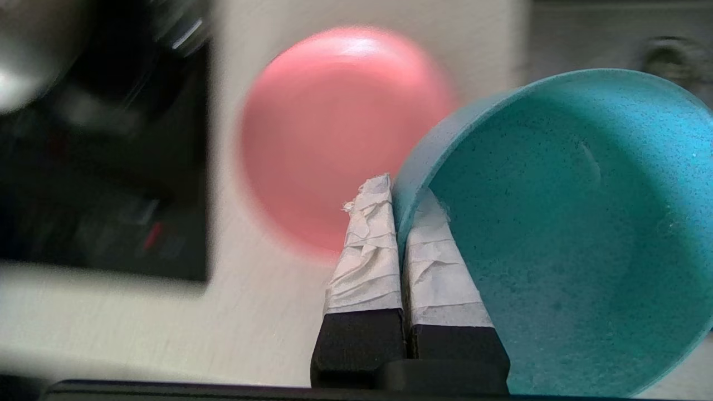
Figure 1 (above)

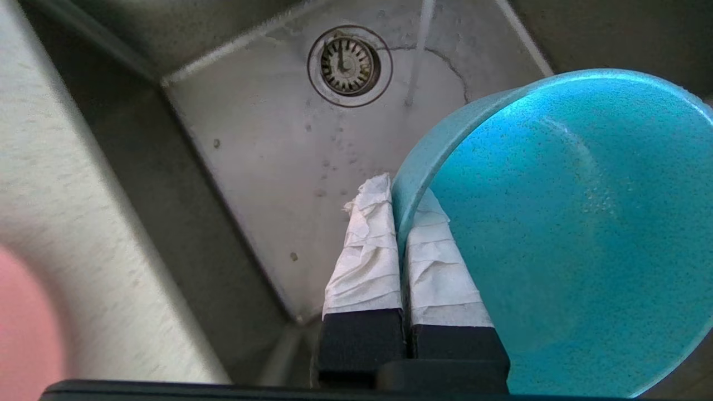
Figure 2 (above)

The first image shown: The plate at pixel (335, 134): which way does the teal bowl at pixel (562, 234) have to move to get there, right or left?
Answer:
left
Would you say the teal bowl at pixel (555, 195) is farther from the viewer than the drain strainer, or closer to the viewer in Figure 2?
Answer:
closer
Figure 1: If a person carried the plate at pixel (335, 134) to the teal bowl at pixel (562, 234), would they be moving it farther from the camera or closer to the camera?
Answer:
closer
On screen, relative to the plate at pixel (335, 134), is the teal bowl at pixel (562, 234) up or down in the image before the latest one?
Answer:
down
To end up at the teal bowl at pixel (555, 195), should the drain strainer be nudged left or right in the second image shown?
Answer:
right
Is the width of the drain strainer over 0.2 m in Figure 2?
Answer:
no
